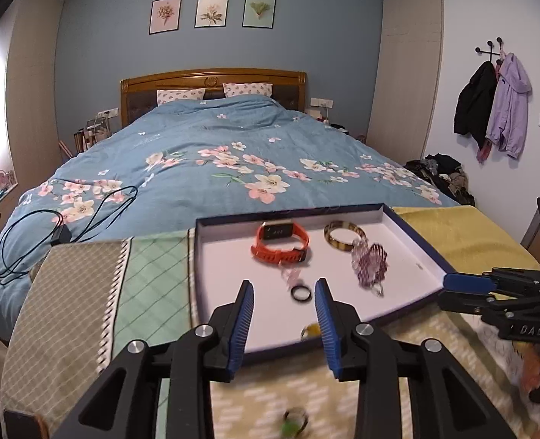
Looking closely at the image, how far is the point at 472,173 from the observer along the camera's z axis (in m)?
1.22

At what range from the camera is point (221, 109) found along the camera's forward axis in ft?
5.41

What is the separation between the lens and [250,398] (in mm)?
140

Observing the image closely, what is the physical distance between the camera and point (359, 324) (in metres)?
0.08

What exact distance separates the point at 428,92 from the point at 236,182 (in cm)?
200.5

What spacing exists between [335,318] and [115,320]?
0.21 meters

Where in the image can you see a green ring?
(294, 426)

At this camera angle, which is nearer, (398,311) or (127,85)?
(398,311)

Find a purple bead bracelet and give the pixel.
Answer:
(372, 267)

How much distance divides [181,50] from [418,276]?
7.826 feet

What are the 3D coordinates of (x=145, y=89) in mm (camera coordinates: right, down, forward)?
(-1160, -1189, 1676)

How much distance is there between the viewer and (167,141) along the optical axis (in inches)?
33.82

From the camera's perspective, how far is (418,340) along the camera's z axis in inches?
7.01

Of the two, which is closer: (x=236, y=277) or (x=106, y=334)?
(x=106, y=334)

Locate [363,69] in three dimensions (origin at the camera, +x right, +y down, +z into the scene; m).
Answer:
(1.000, -1.670, 2.042)

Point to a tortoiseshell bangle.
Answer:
(343, 234)

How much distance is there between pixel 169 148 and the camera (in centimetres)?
78.7

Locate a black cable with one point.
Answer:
(34, 232)

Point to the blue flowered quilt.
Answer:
[224,160]

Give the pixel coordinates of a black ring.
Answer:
(301,293)

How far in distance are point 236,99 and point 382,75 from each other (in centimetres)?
163.5

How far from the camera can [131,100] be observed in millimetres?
1687

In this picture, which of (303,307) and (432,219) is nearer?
(303,307)
